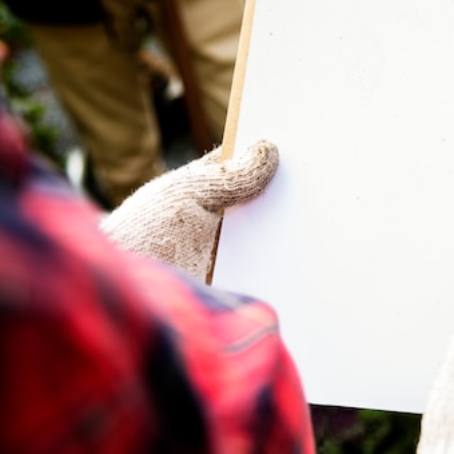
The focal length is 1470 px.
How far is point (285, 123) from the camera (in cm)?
92.0
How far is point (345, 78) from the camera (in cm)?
92.4
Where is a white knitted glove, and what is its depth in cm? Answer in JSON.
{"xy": [190, 207], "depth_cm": 87.3}
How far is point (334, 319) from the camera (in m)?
0.891
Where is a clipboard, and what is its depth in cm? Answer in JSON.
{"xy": [421, 120], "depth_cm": 90.6}
